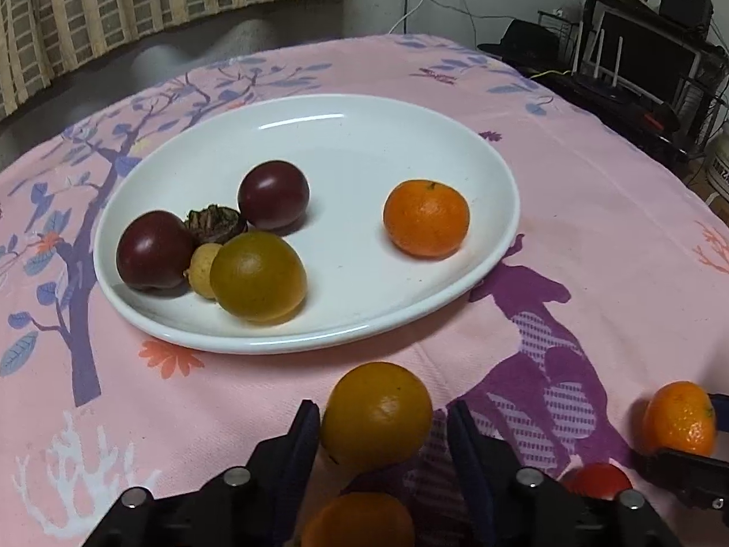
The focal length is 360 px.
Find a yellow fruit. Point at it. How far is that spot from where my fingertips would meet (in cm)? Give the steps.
Where the fingertips would meet: at (381, 415), depth ≈ 13.1 cm
Yellow fruit: at (379, 410), depth ≈ 11.0 cm
Forward = object depth − fingertip depth = 11.0 − 13.1 = -2.1 cm
Right of the fingertips ≈ -0.1 cm
Down from the fingertips ≈ -0.7 cm
Distance = √(forward² + right² + down²) = √((-2.1)² + (-0.1)² + (-0.7)²) = 2.2 cm
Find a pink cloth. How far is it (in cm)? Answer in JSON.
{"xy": [622, 290], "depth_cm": 18.6}
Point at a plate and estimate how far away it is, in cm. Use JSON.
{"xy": [356, 147], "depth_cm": 25.2}
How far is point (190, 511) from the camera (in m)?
0.069
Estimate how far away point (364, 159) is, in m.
0.243
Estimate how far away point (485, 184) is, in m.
0.205
